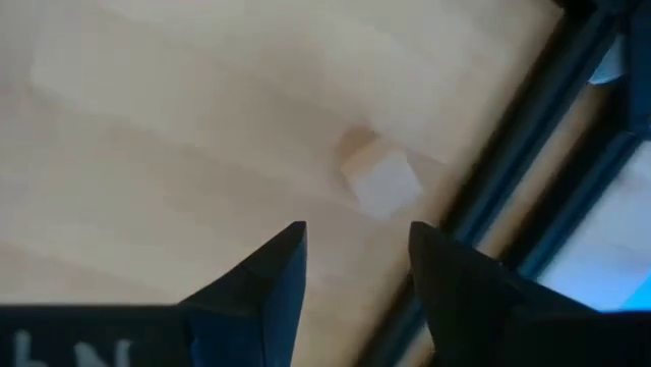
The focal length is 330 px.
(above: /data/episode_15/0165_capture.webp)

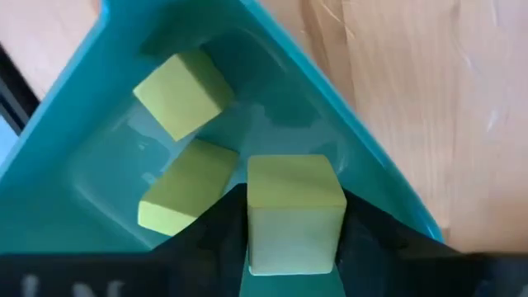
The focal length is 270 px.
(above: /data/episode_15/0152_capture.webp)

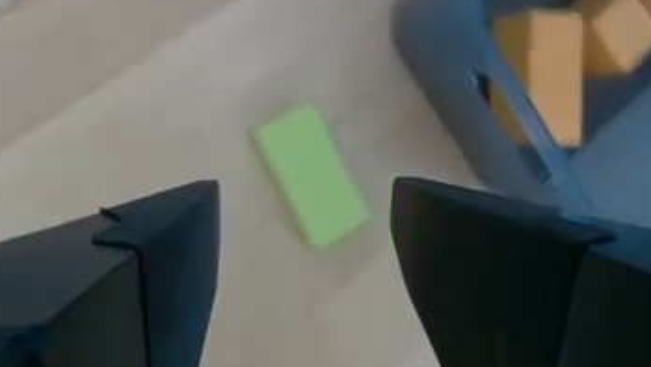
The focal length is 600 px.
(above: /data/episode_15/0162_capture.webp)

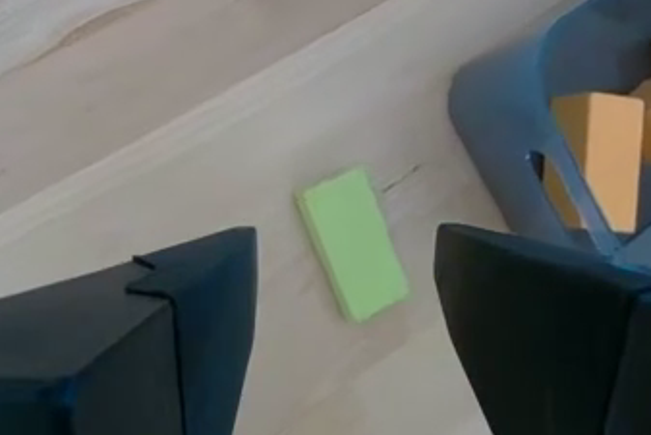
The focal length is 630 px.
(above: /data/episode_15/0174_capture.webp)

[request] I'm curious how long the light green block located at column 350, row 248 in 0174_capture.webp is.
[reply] roughly 6.2 cm
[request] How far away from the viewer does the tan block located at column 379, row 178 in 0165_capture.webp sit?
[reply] roughly 16.6 cm
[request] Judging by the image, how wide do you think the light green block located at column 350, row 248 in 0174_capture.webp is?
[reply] roughly 3.1 cm
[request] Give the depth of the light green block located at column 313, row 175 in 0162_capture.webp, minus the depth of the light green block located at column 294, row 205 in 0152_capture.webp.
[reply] 18.7 cm
